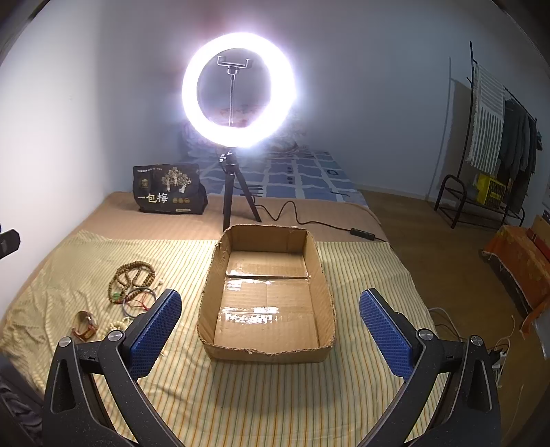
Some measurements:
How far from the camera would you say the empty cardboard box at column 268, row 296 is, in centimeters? Approx. 34.9 cm
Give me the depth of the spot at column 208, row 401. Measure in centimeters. Approx. 19.2 cm
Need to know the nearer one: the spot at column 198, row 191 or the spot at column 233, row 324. The spot at column 233, row 324
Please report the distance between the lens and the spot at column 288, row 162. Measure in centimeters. Approx. 116.8 cm
